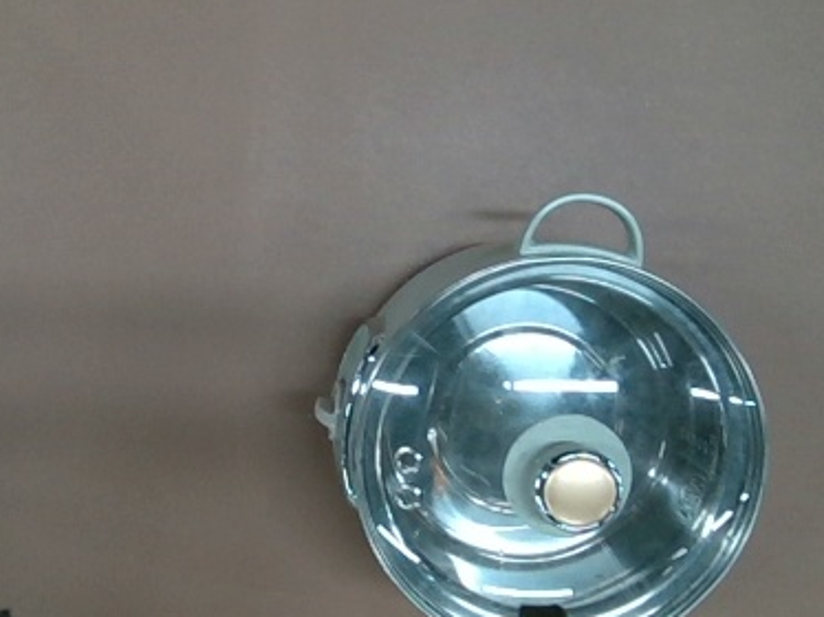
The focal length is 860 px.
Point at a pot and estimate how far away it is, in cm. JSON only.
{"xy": [543, 490], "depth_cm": 44.0}
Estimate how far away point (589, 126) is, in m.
0.60
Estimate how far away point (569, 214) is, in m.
0.61
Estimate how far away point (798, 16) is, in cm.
58.8
